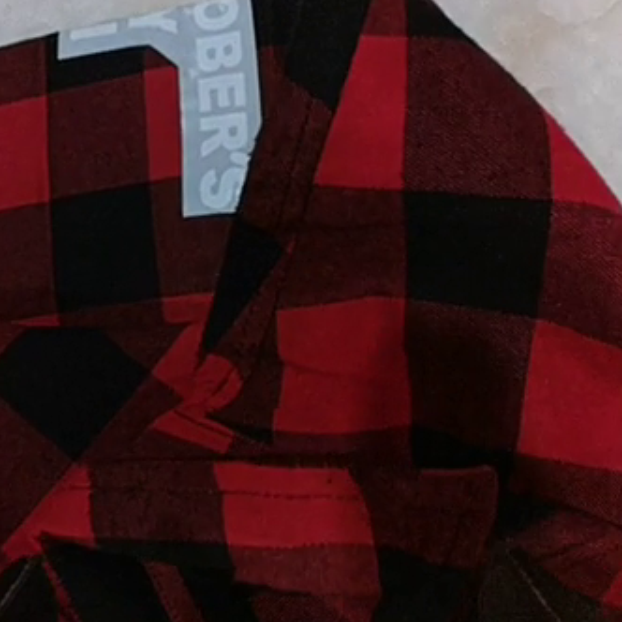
fingers to the plaid at 268,416 forward along the gripper's pointing direction (m)	0.076
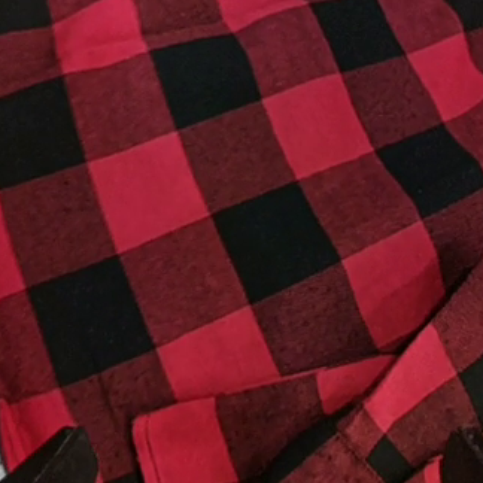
fingers to the plaid at 340,160 forward along the gripper's pointing direction (m)	0.142
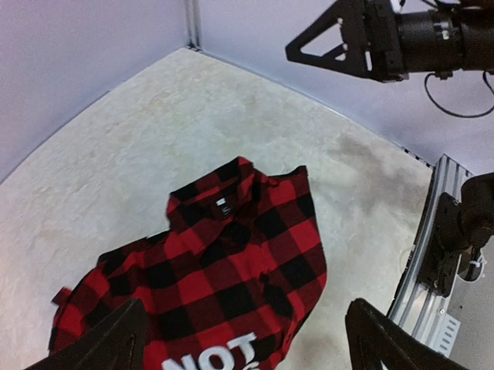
fingers to the plaid at 234,274 forward along the gripper's pointing direction (m)	0.166
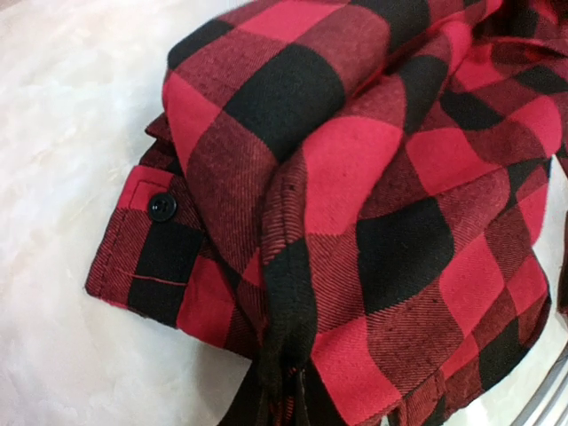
fingers to the plaid at 351,153 forward along the gripper's pointing direction (m)	0.039
